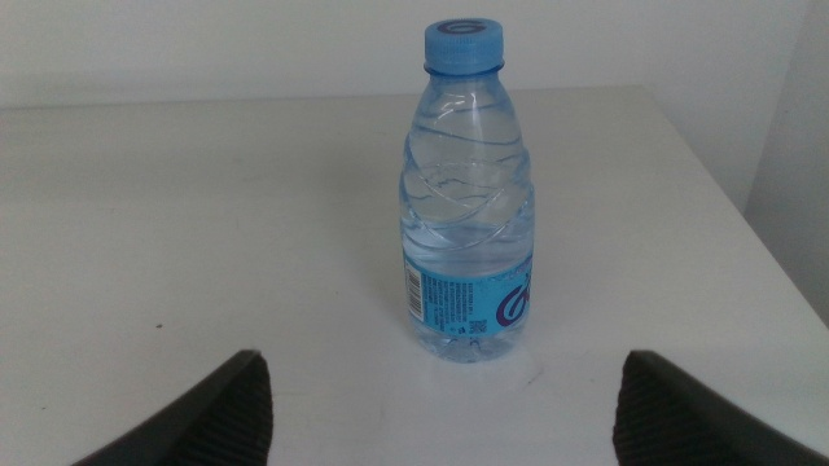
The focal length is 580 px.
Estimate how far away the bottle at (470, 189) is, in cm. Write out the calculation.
Physical span: about 6.0 cm
Endpoints: (399, 193), (531, 187)
Apparent span = sqrt((531 - 399)^2 + (193 - 187)^2) = 132 px
Distance = focal length * physical span / apparent span = 580 * 6.0 / 132 = 26.4 cm
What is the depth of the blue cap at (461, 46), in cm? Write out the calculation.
Physical span: about 2.9 cm
Endpoints: (425, 46), (501, 46)
Apparent span = 501 - 425 = 76 px
Distance = focal length * physical span / apparent span = 580 * 2.9 / 76 = 22.1 cm
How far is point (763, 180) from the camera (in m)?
0.64
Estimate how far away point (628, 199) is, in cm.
42.5
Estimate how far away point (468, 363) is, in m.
0.30
